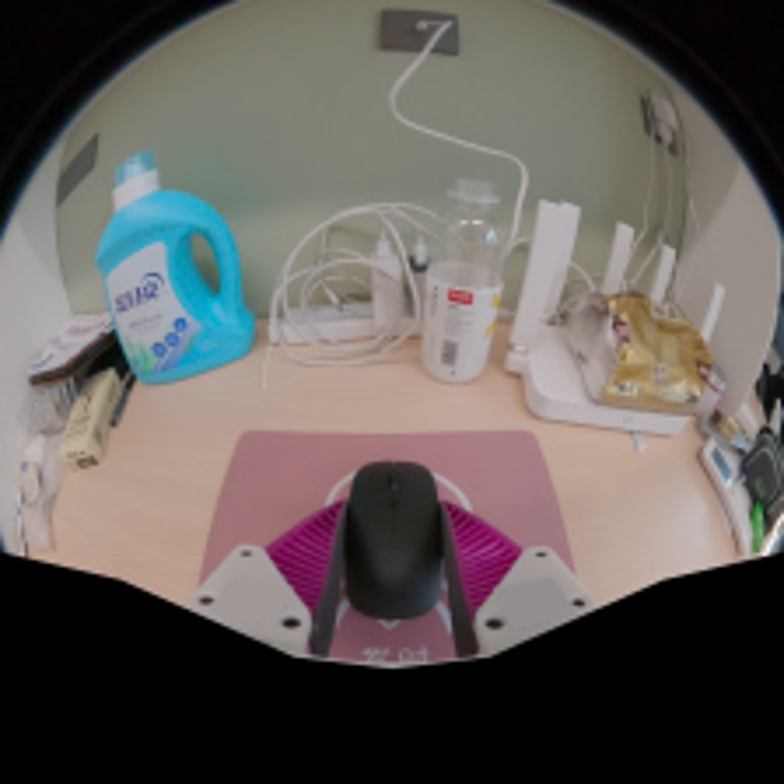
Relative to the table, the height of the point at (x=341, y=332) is 15 millimeters.
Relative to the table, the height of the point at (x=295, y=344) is 0 millimeters.
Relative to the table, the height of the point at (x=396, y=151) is 210 millimeters.
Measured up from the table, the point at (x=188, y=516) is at 0 millimeters.
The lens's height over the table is 199 millimeters.
